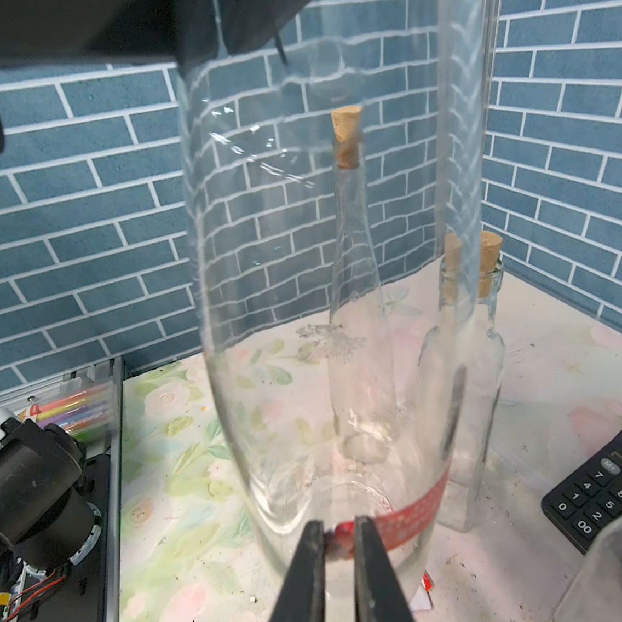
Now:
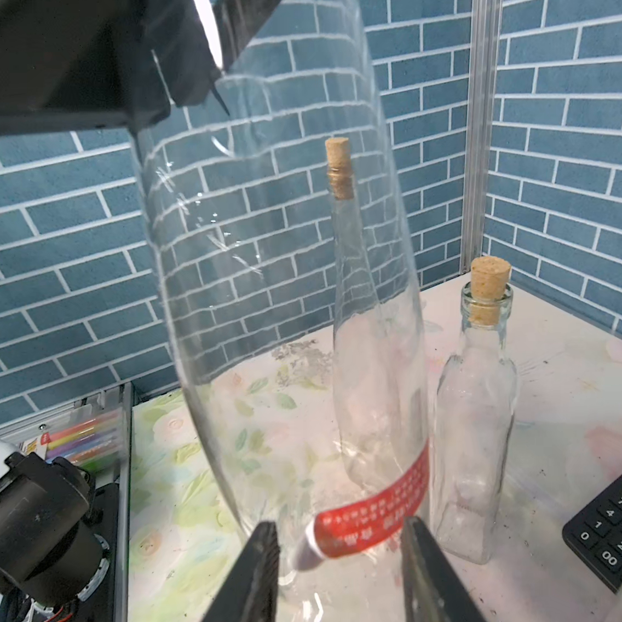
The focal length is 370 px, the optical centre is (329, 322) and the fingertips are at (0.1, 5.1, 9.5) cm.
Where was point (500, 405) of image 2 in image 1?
[487, 379]
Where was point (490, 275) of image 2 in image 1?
[483, 248]
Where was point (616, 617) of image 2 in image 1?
[587, 573]
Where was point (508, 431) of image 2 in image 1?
[493, 404]
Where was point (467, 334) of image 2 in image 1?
[454, 308]
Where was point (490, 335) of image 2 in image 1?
[481, 308]
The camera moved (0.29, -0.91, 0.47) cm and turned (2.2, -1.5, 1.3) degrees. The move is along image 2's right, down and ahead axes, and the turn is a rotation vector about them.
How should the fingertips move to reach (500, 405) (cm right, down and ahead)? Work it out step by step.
In image 1: (487, 379)
Lens distortion: small
Corrected for the turn = (487, 379) rotated by (-2.2, 1.5, -1.3) degrees = (501, 391)
Parallax in y = 391 - 405 = -14 px
Pixels from centre = 391 - 322 = 69 px
Depth = (focal length · move down - pixels from centre · move ahead) / parallax = (370 · (-0.91) - 69 · 0.47) / (-14) = (-336.7 - 32.43) / (-14) = -369.13 / (-14) = 26.4 cm
Right of the camera ≈ 12.2 cm
Down from the camera ≈ 5.5 cm
Offset = (right, down, depth) - fingertips = (12.2, 5.5, 26.4) - (0.1, 5.1, 9.5) = (12.1, 0.4, 16.9) cm
Between the fingers? no
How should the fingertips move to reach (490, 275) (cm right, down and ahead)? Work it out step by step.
In image 1: (483, 248)
Lens distortion: small, but non-square pixels can throw off triangulation
Depth ≈ 21.7 cm
Right of the camera ≈ 9.5 cm
Down from the camera ≈ -2.6 cm
Offset = (right, down, depth) - fingertips = (9.5, -2.6, 21.7) - (0.1, 5.1, 9.5) = (9.4, -7.7, 12.2) cm
Between the fingers? no
